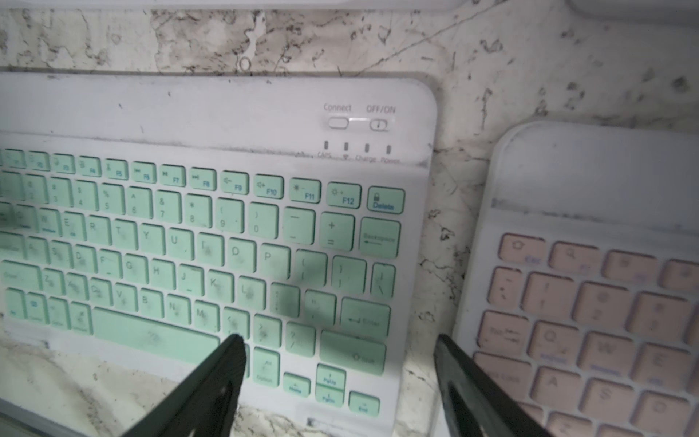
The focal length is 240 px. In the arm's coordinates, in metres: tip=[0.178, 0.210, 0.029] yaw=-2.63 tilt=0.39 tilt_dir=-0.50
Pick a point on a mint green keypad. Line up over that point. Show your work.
Mint green keypad: pixel (144, 175)
Going straight down, the gripper lands at: (351, 322)
Gap right in the picture ≈ -0.107 m
Gap up in the picture ≈ 0.063 m
Picture right, in the arm's axes = (cos(yaw), sin(yaw)) = (cos(-2.63), sin(-2.63)) = (-0.872, -0.490)
Picture up, in the arm's axes = (-sin(yaw), cos(yaw)) = (0.490, -0.872)
Move = gap right × picture right + gap up × picture up = -0.107 × (-0.872, -0.490) + 0.063 × (0.490, -0.872) = (0.124, -0.003) m
Goal = tip + move = (0.178, 0.210) + (0.124, -0.003) = (0.302, 0.207) m
Length of the move = √(0.124² + (-0.003)²) = 0.124 m
Lined up already (within 0.02 m)? 0.124 ≥ 0.02, so no
